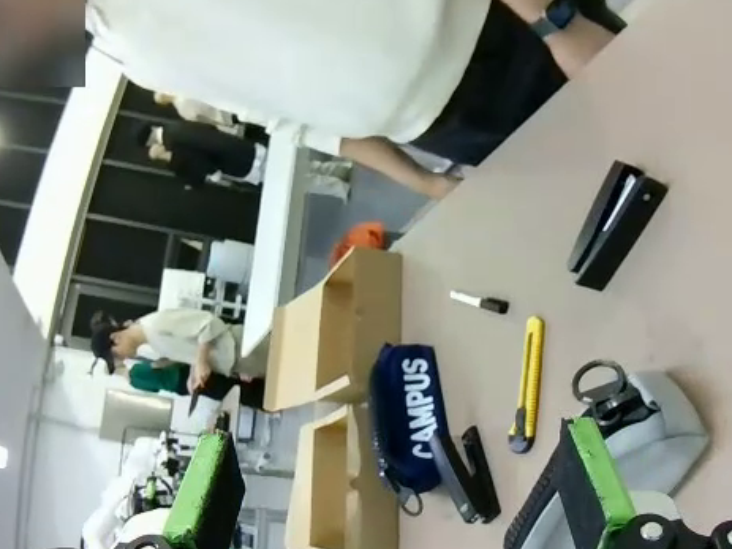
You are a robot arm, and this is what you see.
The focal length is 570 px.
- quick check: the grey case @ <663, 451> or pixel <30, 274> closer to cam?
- the grey case @ <663, 451>
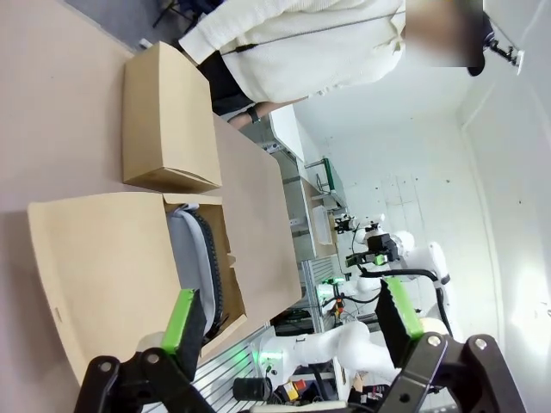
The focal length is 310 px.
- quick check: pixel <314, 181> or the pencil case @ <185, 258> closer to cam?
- the pencil case @ <185, 258>
